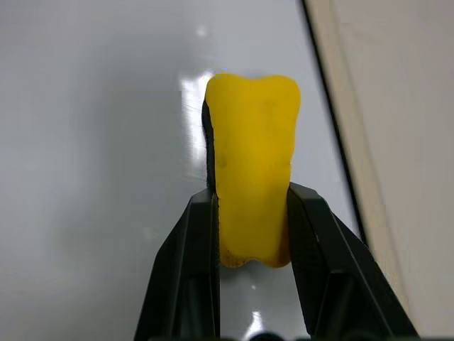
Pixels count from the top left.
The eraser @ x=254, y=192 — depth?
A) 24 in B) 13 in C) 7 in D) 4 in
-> D
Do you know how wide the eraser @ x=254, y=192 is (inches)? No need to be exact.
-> 1 in
